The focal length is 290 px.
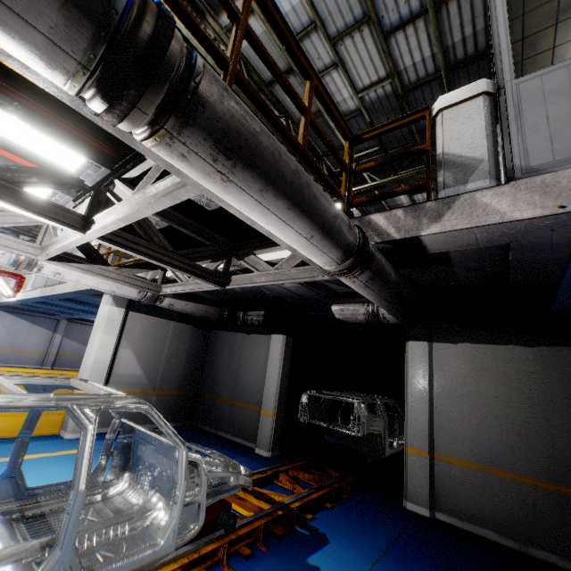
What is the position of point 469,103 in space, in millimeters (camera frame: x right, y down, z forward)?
(2015, -1996, 3123)

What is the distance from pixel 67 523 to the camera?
2111mm

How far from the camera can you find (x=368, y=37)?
604cm

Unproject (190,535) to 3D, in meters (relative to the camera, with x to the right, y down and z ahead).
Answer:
(-0.96, 2.53, 2.88)

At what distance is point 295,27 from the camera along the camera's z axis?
6.03 metres

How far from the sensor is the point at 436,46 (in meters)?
5.97

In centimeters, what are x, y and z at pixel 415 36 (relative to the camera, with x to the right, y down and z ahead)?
(268, -515, 590)

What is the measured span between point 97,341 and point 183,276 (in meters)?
3.96

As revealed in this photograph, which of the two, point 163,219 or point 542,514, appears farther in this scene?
point 542,514

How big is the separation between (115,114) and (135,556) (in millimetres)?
3333

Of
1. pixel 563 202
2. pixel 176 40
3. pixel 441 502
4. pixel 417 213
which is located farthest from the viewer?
pixel 441 502

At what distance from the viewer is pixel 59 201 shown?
339 centimetres

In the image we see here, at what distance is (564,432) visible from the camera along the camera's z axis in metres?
4.66

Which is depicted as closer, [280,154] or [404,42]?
[280,154]

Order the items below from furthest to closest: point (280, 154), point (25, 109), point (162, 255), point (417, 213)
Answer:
point (162, 255) > point (417, 213) > point (25, 109) > point (280, 154)

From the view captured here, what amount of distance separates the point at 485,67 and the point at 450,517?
9.21m

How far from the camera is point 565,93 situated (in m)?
2.60

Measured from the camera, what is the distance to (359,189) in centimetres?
921

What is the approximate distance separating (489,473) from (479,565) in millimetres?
1472

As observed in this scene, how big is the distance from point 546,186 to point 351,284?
1.84 metres

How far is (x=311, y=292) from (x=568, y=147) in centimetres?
395

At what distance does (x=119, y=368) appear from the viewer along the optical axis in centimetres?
820

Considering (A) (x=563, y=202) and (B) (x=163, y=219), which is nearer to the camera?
(A) (x=563, y=202)
